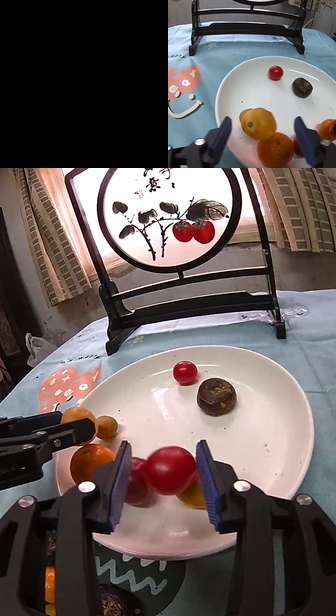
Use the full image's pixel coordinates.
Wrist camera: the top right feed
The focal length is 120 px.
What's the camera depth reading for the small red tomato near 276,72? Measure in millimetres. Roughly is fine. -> 245 mm
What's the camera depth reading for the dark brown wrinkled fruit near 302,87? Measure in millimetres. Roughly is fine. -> 226 mm
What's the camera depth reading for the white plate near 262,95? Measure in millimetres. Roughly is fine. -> 224 mm
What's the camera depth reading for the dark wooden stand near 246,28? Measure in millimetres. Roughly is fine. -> 354 mm
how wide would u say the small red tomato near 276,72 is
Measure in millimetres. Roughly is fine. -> 32 mm
